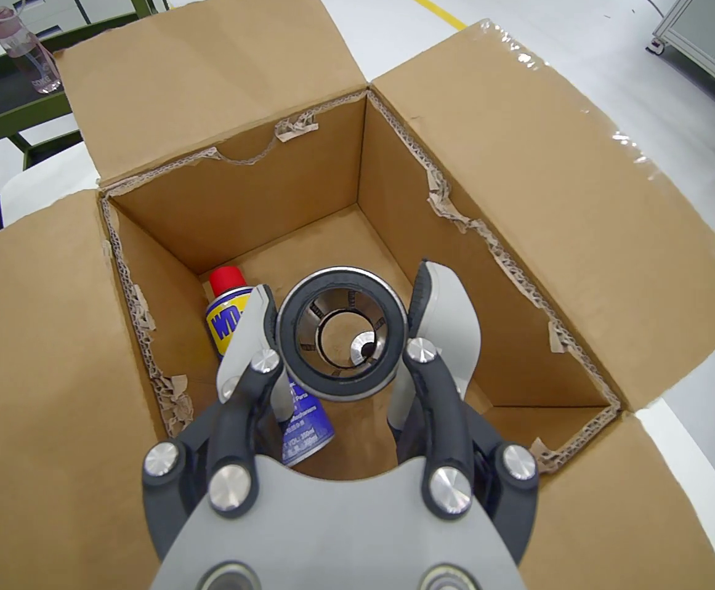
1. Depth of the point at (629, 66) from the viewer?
It's 169.7 centimeters away.
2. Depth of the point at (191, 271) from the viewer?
It's 32.1 centimeters away.
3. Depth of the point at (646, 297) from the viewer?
It's 17.1 centimeters away.
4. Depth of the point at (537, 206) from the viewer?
It's 19.4 centimeters away.
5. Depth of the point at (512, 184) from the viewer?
It's 20.1 centimeters away.
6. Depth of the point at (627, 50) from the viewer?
It's 177.4 centimeters away.
